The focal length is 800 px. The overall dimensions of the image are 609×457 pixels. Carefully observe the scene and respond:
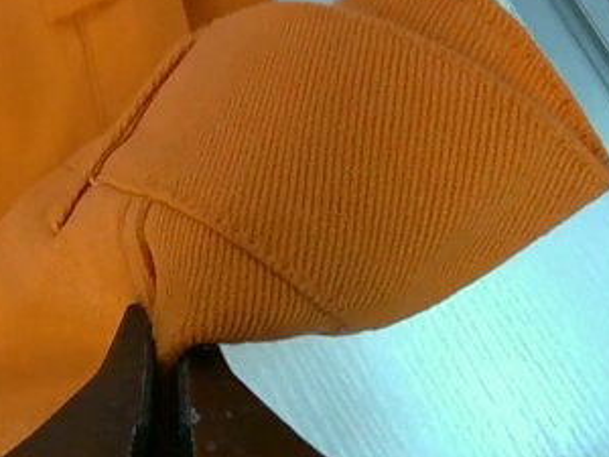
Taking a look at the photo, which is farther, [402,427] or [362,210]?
[402,427]

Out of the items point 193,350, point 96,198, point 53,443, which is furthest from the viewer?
point 96,198

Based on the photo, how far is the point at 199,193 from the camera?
0.417 ft

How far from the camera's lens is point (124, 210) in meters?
0.135

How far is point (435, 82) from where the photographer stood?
129mm

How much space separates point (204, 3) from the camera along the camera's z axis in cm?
29.3

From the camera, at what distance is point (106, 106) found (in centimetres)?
29.2

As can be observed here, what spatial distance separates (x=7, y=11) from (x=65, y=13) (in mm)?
25

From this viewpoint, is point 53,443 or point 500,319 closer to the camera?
point 53,443

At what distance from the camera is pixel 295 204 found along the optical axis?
0.415 ft

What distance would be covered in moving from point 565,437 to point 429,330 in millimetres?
61

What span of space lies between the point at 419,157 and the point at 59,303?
7.8 centimetres

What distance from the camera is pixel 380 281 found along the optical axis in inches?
5.20

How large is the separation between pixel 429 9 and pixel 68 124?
194 millimetres

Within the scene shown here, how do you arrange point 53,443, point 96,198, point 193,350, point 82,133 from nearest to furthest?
point 53,443 → point 193,350 → point 96,198 → point 82,133

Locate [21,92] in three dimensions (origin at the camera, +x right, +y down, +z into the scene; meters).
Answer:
(-0.110, -0.053, 0.296)

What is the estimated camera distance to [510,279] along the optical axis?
305 millimetres

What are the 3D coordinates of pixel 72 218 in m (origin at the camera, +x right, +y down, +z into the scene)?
(-0.046, -0.002, 0.153)

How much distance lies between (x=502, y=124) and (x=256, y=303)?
48 millimetres

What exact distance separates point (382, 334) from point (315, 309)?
182 millimetres

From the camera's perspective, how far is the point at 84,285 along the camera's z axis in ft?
0.494

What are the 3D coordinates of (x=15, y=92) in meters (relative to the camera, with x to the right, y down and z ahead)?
(-0.113, -0.053, 0.296)

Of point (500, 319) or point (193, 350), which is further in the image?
point (500, 319)
